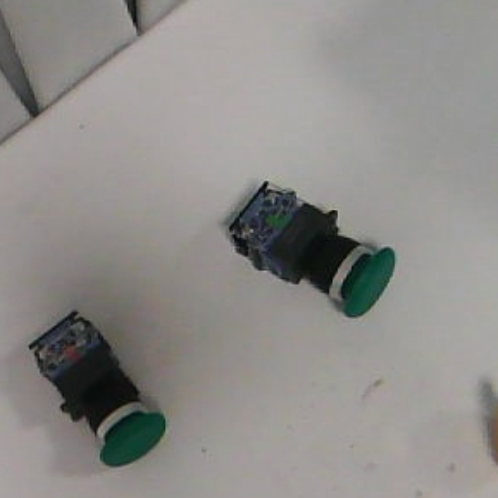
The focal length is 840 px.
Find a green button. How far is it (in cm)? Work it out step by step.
Location: (138, 433)
Edges: (105, 464), (158, 412)
Size in pixels = √((158 - 105)² + (464 - 412)²) = 74 px
True size ≈ 3.6 cm
Distance = focal length · true size / size in pixels = 840 · 3.6 / 74 = 40.9 cm
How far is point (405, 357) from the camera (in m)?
0.419
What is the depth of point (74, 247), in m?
0.475
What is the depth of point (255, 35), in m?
0.484
